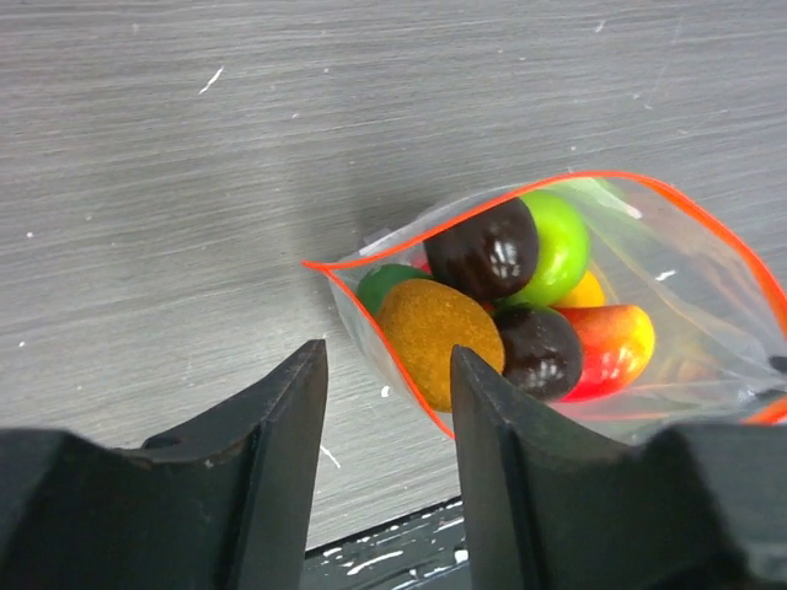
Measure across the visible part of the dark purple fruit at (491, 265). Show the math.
Physical size ≈ 4.5 cm
Edges: (470, 219), (506, 296)
Size in the image = √((506 − 470)² + (296 − 219)²) = 85 px
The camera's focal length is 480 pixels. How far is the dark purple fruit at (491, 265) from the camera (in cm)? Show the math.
Distance from the camera = focal length × physical size / size in the image = 480 × 4.5 / 85 = 25.4 cm
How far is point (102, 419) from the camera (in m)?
0.34
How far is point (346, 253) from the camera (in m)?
0.38
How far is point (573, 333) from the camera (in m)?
0.27
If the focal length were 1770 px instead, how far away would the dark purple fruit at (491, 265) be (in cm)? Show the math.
Distance from the camera = focal length × physical size / size in the image = 1770 × 4.5 / 85 = 93.7 cm
